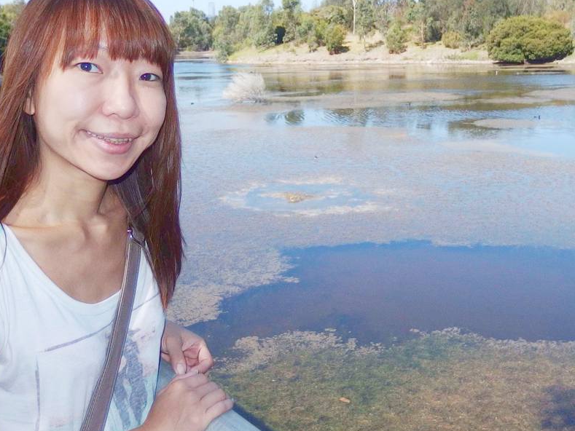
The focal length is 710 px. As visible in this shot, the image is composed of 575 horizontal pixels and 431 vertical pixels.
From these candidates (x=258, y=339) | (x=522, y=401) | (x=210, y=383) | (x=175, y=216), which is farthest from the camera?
(x=258, y=339)

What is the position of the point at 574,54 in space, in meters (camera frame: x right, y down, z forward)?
(23.91, -13.45, 57.91)

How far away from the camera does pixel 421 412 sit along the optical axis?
442cm

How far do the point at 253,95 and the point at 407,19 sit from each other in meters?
55.1

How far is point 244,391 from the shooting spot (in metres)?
4.80

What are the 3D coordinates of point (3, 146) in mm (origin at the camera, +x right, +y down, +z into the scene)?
(-516, -125, 1311)

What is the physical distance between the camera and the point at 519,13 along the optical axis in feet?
247

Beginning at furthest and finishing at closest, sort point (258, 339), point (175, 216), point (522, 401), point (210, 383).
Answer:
point (258, 339) → point (522, 401) → point (175, 216) → point (210, 383)

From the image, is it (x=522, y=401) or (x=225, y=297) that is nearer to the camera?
(x=522, y=401)

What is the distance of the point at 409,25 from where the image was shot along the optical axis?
75.7m

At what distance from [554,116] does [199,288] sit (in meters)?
14.1

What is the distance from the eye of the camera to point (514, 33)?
55.4 meters

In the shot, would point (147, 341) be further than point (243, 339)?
No

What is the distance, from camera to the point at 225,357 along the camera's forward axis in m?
5.26

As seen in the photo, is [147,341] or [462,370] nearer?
[147,341]

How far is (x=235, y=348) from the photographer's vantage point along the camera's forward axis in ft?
17.7

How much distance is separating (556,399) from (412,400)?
926 mm

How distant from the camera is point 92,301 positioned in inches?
50.6

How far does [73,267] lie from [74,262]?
0.01m

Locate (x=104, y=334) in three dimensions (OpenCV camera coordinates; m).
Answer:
(-0.32, 0.21, 1.28)

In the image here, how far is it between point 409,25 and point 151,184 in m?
77.7

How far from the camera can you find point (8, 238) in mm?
1171

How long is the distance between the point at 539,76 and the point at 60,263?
39.7 metres
